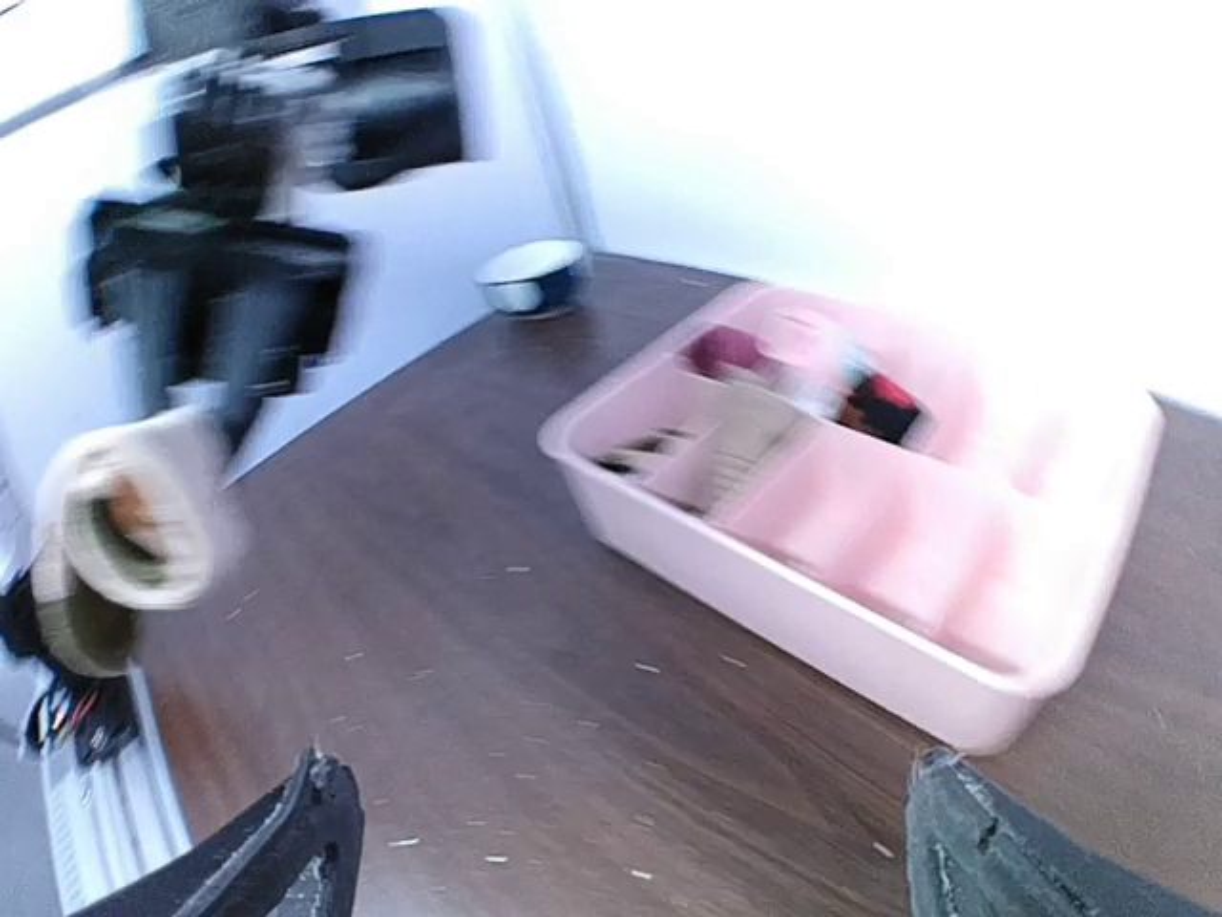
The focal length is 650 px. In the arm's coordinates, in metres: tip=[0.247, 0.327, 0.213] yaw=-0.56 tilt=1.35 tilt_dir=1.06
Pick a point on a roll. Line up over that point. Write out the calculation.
Roll: at (134, 526)
Where the gripper would land: below the image
Gap right in the image ≈ -0.097 m
Gap up in the image ≈ 0.038 m
Image right, in the arm's axes = (cos(yaw), sin(yaw)) = (cos(-0.56), sin(-0.56)) = (0.847, -0.531)
Image up, in the arm's axes = (-sin(yaw), cos(yaw)) = (0.531, 0.847)
Move = gap right * image right + gap up * image up = -0.097 * (0.847, -0.531) + 0.038 * (0.531, 0.847) = (-0.062, 0.084) m
New position = tip + move = (0.247, 0.327) + (-0.062, 0.084) = (0.185, 0.411) m
Length of the move = sqrt((-0.062)^2 + 0.084^2) = 0.104 m
Lined up before the move (within 0.02 m)? 0.104 >= 0.02, so no
